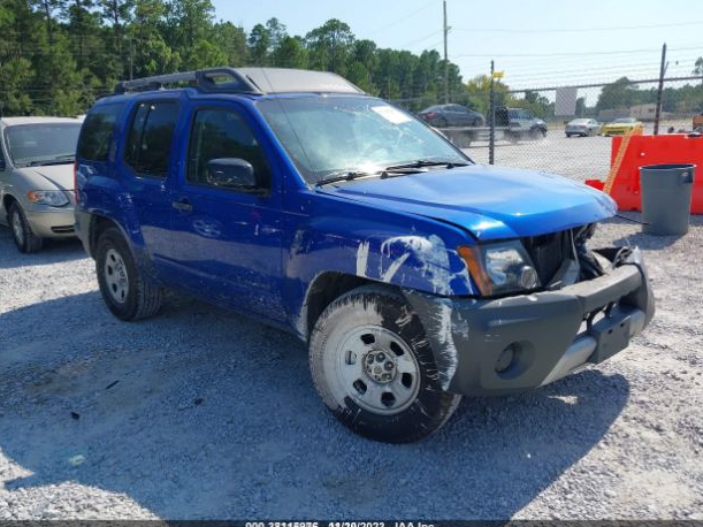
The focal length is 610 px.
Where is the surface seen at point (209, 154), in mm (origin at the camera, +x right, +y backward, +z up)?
(-974, -4172, 748)

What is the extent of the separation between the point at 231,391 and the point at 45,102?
35901 millimetres

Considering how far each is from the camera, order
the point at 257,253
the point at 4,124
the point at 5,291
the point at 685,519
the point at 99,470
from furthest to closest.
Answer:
the point at 4,124 → the point at 5,291 → the point at 257,253 → the point at 99,470 → the point at 685,519

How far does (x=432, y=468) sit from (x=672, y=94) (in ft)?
50.8

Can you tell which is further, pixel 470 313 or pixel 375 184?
pixel 375 184

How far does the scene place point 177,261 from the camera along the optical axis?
4518 mm

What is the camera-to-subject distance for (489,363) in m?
2.85

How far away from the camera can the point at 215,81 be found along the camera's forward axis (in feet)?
15.1

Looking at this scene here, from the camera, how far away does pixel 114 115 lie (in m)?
5.24

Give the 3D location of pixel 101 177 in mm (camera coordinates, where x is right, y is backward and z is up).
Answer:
(-2153, -5218, 739)

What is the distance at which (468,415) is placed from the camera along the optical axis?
3591 mm

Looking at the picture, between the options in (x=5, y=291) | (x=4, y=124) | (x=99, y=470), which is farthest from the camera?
(x=4, y=124)

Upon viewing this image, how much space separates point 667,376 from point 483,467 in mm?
1669

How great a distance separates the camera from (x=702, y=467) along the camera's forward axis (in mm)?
3044

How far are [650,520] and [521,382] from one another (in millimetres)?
780

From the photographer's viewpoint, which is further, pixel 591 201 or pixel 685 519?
pixel 591 201

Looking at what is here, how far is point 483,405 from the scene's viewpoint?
12.1 feet

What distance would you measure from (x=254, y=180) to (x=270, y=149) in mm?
219

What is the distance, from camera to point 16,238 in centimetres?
846

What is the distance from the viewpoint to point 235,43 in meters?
68.1

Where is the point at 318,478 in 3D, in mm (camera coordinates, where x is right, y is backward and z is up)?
(-168, -3065, -1078)

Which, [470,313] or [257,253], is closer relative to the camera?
[470,313]

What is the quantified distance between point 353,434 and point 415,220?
1298mm
